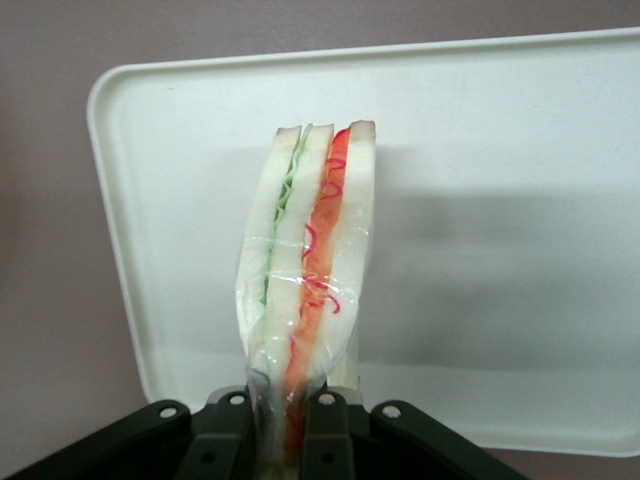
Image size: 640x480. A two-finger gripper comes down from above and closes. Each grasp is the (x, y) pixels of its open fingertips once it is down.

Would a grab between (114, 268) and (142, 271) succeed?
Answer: Yes

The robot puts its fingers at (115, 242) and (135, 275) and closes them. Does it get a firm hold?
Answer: No

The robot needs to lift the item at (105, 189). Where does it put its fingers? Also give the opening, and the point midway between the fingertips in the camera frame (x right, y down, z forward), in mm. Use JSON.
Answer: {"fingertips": [[108, 259], [142, 259]], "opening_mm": 28, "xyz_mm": [-146, 10, 286]}

